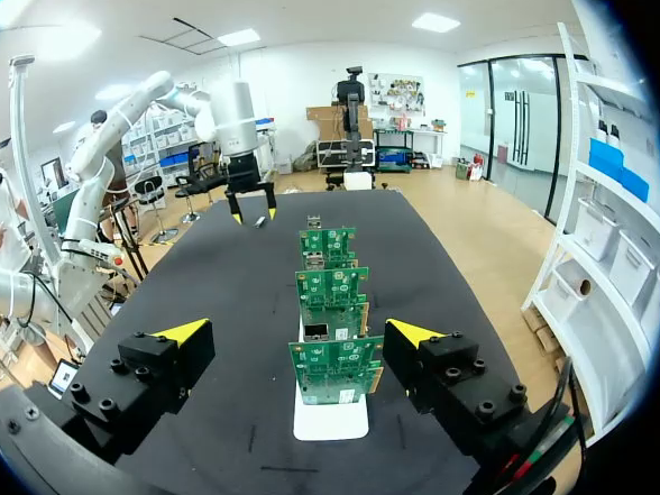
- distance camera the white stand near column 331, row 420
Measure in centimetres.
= 20.5
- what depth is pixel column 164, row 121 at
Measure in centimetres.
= 331.3
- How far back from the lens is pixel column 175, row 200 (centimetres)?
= 343.7
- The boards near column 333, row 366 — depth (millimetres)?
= 159
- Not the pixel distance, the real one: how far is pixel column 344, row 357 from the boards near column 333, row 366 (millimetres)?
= 14
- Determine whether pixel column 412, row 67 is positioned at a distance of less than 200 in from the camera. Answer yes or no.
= yes
